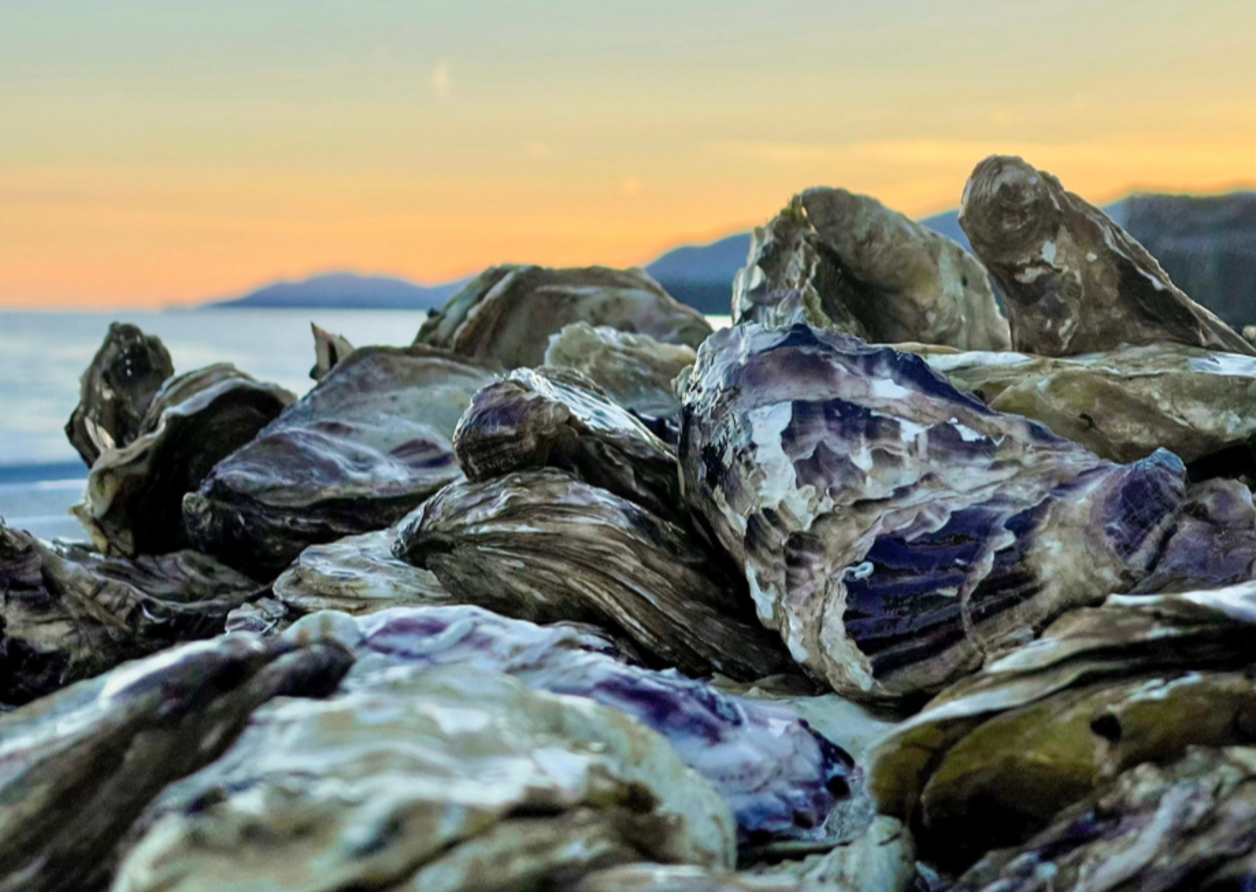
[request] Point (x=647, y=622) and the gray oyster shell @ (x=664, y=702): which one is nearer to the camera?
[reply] gray oyster shell @ (x=664, y=702)
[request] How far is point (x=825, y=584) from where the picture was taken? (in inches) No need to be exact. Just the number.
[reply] 14
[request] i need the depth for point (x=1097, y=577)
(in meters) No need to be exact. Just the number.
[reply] 0.33
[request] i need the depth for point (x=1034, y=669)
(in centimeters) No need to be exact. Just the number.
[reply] 27
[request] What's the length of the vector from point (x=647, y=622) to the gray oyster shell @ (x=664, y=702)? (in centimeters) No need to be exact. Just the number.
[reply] 8
